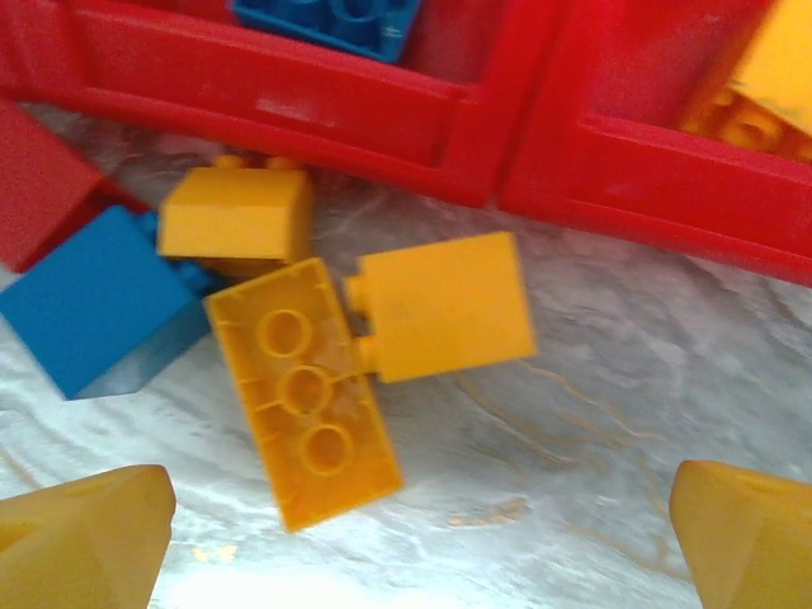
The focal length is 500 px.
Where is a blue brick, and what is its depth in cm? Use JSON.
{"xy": [95, 298], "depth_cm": 11.9}
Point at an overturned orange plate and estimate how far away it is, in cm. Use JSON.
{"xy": [303, 393], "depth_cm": 13.0}
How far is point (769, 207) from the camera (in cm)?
11.5
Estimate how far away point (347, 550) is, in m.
0.144
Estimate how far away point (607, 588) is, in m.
0.145
